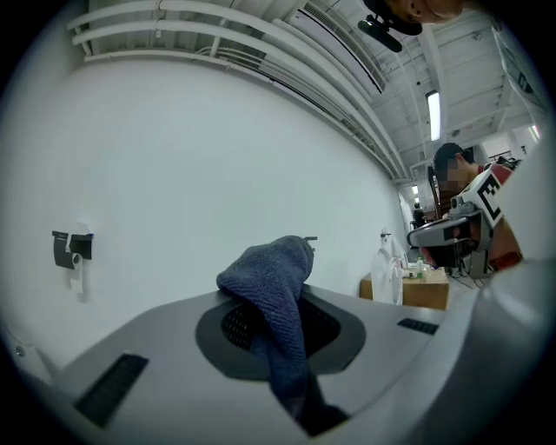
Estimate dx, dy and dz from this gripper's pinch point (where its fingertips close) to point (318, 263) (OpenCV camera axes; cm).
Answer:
(26.4, 24.8, 74.1)

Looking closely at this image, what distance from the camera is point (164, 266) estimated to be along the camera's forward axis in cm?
40.6

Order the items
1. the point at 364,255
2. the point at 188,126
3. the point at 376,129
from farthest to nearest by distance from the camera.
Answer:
the point at 376,129 > the point at 364,255 > the point at 188,126

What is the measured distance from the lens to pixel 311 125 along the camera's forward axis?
1192 millimetres

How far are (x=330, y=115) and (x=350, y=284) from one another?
2.010 meters

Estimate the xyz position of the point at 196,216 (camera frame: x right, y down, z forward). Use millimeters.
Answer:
(-353, -13, 514)

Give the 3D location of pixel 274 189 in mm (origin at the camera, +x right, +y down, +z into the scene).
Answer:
(-21, -178, 767)

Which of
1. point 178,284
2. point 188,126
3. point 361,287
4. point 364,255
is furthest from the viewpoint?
point 364,255

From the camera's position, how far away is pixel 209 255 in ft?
1.687

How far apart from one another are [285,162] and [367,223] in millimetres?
1270

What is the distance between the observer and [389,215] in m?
2.255

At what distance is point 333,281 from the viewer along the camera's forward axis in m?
0.905

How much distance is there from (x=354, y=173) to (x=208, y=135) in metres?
1.641

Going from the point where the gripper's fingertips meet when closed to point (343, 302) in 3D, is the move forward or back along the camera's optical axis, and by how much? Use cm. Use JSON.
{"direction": "back", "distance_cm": 4.1}

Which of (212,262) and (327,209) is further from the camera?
(327,209)

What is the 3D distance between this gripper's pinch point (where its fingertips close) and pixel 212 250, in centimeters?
51.3

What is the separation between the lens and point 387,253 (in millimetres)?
883

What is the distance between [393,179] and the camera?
3.198m

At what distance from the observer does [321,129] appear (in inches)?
51.19

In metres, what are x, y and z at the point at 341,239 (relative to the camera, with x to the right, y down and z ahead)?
(0.543, 0.169, 1.056)

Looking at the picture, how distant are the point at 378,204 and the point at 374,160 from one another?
138.8 cm

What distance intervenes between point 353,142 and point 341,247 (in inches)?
73.03

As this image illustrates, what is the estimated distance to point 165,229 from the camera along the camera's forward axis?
434 mm

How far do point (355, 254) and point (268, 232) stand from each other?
3.187ft

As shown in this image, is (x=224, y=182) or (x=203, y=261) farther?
(x=224, y=182)

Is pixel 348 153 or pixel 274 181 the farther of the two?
pixel 348 153

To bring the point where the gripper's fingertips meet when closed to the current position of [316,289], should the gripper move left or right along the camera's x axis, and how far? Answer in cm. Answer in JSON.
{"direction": "right", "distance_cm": 2.0}
